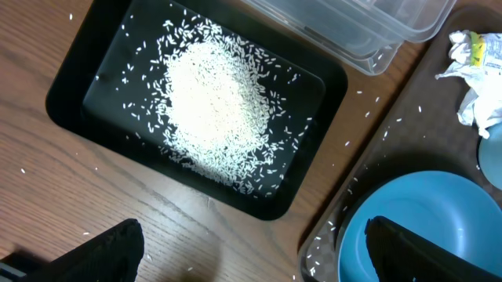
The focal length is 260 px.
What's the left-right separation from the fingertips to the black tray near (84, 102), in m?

left by 0.191 m

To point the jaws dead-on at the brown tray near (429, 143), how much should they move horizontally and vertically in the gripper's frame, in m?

right by 0.224 m and down by 0.071 m

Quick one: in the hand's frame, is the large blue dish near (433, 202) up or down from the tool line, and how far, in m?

down by 0.135 m

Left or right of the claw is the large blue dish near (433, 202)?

right

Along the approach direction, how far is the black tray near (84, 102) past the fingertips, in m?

0.206 m

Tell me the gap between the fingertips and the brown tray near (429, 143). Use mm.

319 mm

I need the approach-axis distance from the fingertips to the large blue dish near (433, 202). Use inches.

7.1 in

